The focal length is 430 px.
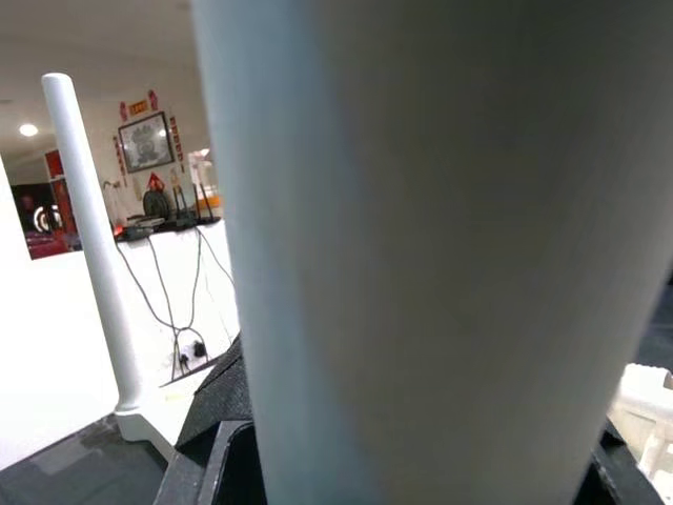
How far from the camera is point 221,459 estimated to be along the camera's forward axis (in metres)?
0.062

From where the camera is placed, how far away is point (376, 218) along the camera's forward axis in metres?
0.045

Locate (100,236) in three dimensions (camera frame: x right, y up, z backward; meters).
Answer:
(-0.298, 0.016, -0.527)

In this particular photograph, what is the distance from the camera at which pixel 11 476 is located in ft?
1.442

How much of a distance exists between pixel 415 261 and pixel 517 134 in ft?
0.054

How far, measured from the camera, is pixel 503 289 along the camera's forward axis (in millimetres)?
47

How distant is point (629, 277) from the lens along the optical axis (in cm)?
4.8

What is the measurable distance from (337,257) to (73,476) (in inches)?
20.29

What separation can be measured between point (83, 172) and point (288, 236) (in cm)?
55.4

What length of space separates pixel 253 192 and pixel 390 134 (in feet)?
0.055

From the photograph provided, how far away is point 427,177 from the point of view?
4.3cm

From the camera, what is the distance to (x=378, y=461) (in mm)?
57

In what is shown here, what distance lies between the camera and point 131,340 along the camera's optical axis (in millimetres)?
555

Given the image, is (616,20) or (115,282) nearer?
(616,20)

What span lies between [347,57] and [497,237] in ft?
0.078

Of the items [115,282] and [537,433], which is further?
[115,282]

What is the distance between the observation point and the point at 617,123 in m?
0.042

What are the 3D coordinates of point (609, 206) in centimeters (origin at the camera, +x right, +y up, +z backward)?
(2.9, 0.4, -4.4)

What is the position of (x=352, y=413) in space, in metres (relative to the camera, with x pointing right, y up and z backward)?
(0.002, -0.021, -0.054)
